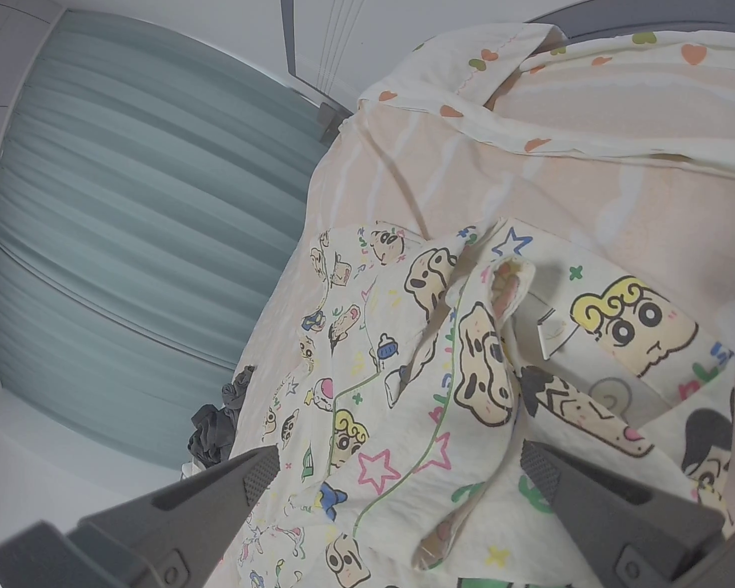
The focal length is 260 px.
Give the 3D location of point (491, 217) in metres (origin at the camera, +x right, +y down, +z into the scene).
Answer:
(0.082, -0.053, 0.159)

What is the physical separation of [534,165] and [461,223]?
0.071 meters

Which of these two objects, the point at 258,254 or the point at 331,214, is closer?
the point at 331,214

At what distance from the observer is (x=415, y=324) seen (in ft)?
0.512

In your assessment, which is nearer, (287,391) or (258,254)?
(287,391)

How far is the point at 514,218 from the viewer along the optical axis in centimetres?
14.2

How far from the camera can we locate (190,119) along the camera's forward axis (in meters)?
1.137

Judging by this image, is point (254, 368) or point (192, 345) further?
point (192, 345)

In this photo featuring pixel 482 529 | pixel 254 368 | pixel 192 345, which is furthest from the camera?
pixel 192 345

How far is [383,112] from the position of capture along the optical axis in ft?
0.922

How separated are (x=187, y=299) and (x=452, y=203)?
1.757 m

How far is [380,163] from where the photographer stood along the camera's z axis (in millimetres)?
262

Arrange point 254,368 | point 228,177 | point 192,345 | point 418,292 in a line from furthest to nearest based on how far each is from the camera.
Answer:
point 192,345
point 228,177
point 254,368
point 418,292

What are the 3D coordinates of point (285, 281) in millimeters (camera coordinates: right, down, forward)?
(-319, -52, 998)

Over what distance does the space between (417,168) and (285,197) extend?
4.506 feet

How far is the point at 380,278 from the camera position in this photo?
19.7 cm

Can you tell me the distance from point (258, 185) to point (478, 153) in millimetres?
1460

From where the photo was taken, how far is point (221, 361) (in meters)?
1.671

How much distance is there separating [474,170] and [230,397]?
0.913m

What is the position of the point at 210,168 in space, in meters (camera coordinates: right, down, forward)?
(-0.874, -0.704, 1.264)

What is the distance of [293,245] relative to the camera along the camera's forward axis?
5.046 ft

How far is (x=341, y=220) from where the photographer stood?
314 millimetres

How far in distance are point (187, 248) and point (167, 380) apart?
1.002 meters
